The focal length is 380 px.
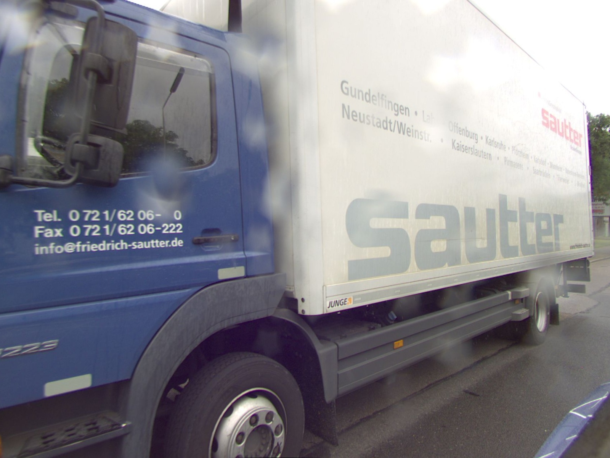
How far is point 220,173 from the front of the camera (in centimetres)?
190

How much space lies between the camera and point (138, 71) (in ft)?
4.90

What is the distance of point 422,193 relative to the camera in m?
3.07

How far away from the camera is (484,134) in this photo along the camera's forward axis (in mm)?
3943

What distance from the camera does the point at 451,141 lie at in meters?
3.40

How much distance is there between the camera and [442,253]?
127 inches

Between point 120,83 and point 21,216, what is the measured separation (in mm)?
613

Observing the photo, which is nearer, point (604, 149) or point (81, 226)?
point (81, 226)

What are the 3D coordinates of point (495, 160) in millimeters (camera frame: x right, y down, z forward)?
(1991, -685, 4110)

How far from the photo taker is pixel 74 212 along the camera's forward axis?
1480 mm

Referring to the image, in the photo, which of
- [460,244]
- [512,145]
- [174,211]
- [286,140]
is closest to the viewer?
[174,211]

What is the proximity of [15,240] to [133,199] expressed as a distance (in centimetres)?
46

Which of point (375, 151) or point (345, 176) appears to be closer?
point (345, 176)

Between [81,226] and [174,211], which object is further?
[174,211]

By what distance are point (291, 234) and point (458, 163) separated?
6.44 ft

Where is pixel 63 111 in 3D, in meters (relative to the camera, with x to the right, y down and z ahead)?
(-2.10, -0.98, 3.14)

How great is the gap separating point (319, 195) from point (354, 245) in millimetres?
423

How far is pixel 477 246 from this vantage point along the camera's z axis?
3725 millimetres

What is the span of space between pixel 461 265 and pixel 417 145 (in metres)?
1.17

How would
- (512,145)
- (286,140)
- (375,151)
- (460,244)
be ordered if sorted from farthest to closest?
(512,145) → (460,244) → (375,151) → (286,140)

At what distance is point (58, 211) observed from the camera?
1.45 meters

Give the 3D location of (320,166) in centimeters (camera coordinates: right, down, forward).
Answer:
(8, -34, 213)

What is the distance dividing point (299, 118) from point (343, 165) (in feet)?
1.43
